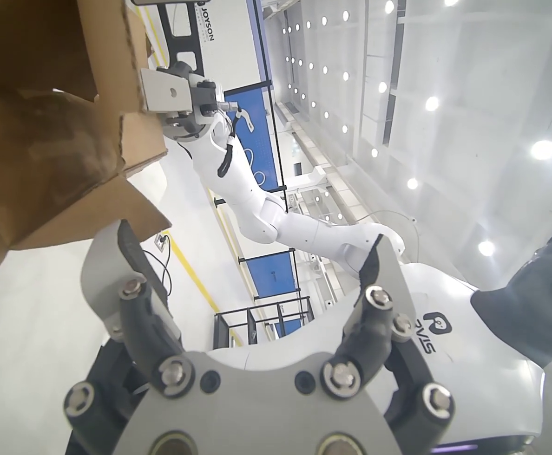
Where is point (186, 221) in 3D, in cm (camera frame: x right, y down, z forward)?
(-93.6, -6.0, 225.8)

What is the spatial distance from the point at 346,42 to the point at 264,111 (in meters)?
4.196

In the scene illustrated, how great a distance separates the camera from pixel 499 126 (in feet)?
10.118

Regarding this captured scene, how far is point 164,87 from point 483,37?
4.709 metres

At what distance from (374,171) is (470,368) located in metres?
6.058

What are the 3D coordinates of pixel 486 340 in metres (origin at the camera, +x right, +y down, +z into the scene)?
(0.284, 0.151, 0.295)

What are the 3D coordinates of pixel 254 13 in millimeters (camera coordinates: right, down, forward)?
(-217, -2239, 2182)

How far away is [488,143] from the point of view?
3.293 metres

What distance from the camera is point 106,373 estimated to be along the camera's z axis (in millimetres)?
62

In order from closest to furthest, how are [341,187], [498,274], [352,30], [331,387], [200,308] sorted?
1. [331,387]
2. [200,308]
3. [498,274]
4. [352,30]
5. [341,187]

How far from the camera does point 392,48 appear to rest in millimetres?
4179

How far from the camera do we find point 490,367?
27.2 cm

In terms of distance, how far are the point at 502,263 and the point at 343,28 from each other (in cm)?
585.4

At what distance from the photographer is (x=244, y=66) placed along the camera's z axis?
2.410m

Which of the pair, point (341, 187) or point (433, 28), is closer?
point (433, 28)

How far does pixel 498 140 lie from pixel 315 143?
4.410 meters

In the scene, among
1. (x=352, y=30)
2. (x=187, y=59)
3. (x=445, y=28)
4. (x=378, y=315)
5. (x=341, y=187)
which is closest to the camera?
(x=378, y=315)

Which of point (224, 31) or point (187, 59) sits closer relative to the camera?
point (187, 59)

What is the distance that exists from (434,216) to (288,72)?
18.554ft

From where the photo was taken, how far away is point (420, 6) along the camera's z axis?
3.414 meters

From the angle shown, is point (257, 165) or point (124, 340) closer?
point (124, 340)

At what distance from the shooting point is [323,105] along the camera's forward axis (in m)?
6.633

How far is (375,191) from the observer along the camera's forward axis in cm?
567.4
